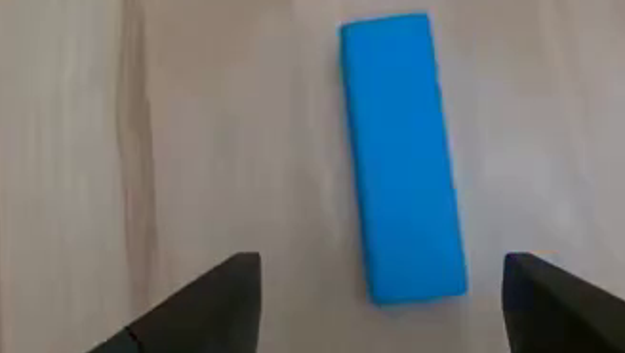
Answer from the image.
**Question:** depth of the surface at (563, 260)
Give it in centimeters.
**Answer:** about 16.4 cm

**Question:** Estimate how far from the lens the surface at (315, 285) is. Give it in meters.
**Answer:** about 0.169 m

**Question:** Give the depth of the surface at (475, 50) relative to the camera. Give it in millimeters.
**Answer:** about 174 mm

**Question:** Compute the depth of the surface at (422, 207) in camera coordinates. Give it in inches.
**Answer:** about 6.3 in

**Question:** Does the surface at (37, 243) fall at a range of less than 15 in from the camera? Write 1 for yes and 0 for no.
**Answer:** 1

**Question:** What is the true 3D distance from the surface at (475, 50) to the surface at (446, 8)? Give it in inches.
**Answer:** about 0.6 in

